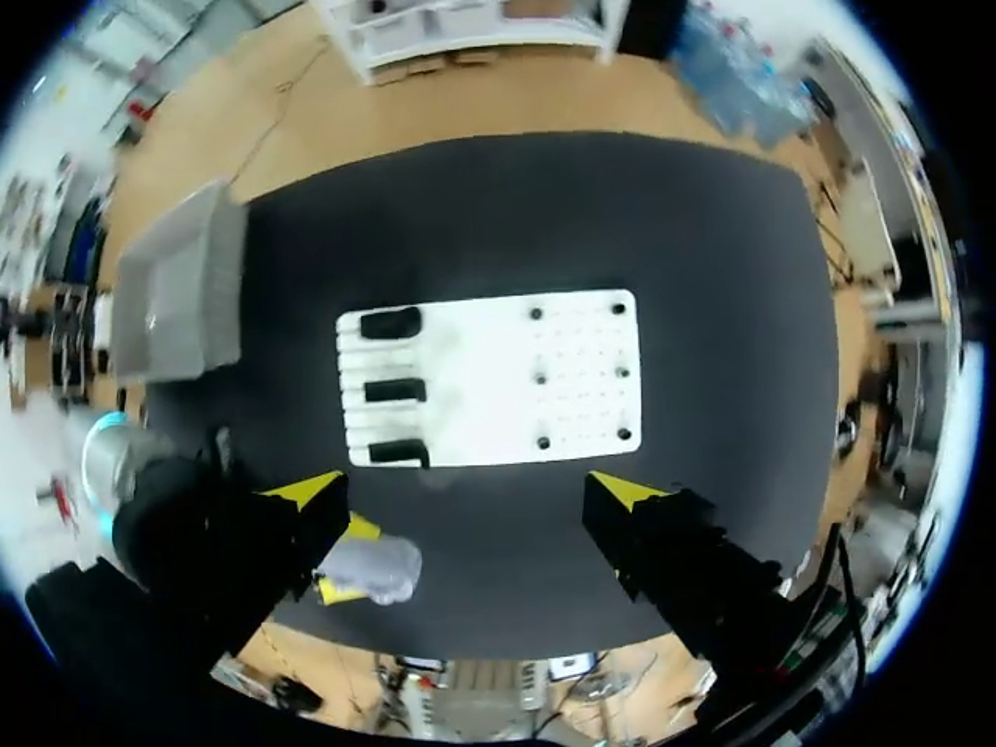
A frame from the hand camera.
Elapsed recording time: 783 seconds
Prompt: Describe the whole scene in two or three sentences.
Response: A wide fisheye view looks down on a dark table with a white rectangular board at its centre, which has black pieces on its left side and small dark round spots on its right. A pale grey bin sits at the left of the table, and black and yellow gripper parts reach in from below. Around the table are a light brown floor, shelving and assorted workshop clutter.

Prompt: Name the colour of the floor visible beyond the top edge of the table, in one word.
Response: Brown

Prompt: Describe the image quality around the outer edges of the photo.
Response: Dark, distorted and blurry

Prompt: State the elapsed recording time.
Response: 783 seconds

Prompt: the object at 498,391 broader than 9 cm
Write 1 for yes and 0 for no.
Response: 1

